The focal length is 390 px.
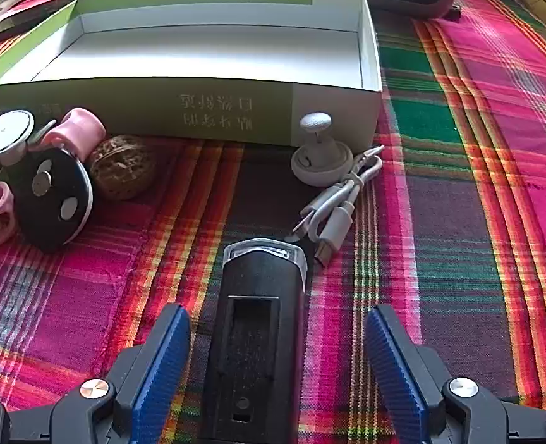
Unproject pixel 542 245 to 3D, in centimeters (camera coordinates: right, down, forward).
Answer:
(12.1, 1.1, 14.5)

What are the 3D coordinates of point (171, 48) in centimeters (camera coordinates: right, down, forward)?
(-7.3, -12.4, 25.3)

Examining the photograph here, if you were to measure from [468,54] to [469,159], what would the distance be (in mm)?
141

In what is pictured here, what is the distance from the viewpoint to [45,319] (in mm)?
127

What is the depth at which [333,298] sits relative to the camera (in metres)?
0.134

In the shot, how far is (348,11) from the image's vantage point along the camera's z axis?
0.253 m

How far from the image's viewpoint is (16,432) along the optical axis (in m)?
0.062

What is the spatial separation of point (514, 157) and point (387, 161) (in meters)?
0.078

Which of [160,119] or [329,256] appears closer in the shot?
[329,256]

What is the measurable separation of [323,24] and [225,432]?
0.272 meters

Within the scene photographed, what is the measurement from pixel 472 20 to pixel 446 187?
0.891 feet

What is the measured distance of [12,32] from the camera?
317 mm

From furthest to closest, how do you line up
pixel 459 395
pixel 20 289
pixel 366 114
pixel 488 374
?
pixel 366 114
pixel 20 289
pixel 488 374
pixel 459 395

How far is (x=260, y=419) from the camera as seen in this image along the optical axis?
9.0 centimetres

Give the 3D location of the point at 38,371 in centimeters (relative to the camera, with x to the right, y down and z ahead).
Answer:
(-8.3, 5.3, 11.3)

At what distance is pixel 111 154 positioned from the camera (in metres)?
0.147

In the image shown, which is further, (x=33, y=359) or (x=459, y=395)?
(x=33, y=359)

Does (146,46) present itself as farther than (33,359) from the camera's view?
Yes

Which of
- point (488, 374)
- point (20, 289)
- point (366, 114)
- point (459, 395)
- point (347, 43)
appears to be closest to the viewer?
point (459, 395)

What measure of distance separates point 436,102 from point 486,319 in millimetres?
140

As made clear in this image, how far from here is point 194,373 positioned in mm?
116

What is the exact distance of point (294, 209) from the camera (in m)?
0.160

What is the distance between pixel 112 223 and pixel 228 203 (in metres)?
0.050
